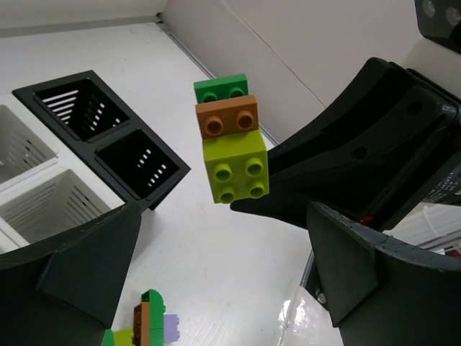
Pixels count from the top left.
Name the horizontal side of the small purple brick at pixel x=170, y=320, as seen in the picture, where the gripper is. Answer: right
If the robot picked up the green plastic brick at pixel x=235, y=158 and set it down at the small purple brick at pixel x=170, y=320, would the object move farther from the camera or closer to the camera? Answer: farther
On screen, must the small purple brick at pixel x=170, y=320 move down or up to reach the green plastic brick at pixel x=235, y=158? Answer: up
